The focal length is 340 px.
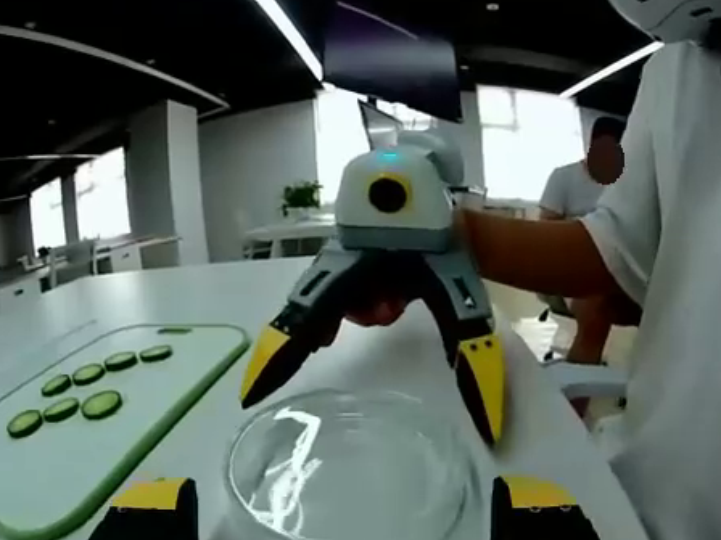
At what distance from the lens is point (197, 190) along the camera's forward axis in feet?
13.869

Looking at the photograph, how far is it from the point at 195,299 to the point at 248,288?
3.49 inches

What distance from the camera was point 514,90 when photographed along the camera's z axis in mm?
4129

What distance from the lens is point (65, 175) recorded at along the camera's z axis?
179.89 inches

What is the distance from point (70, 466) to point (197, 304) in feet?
1.143

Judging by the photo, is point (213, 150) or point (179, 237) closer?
point (179, 237)

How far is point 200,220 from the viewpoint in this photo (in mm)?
4283

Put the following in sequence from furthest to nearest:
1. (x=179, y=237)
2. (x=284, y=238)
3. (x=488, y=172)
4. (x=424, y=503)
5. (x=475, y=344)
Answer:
(x=488, y=172)
(x=179, y=237)
(x=284, y=238)
(x=475, y=344)
(x=424, y=503)

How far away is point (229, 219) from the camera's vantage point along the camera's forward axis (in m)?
4.966

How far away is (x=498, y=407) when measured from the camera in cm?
14.4

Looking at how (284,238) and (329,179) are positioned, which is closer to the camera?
(284,238)

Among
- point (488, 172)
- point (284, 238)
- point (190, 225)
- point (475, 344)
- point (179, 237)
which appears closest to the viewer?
point (475, 344)

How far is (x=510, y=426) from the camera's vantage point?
16.2cm

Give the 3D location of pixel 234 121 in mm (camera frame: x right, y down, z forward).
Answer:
(-1915, -2390, 4725)

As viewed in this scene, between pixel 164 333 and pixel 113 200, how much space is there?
5749mm

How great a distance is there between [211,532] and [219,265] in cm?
75.8

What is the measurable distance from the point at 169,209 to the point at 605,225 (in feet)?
14.433

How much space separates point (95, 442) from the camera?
13.5 centimetres

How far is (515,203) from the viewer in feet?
14.374

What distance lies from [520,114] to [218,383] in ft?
17.118

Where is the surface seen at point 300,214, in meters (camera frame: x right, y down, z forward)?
(-0.480, -0.454, 2.702)

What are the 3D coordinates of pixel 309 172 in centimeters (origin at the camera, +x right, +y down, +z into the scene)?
(-70.9, -141.2, 473.3)

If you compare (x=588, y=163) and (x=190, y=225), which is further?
(x=190, y=225)
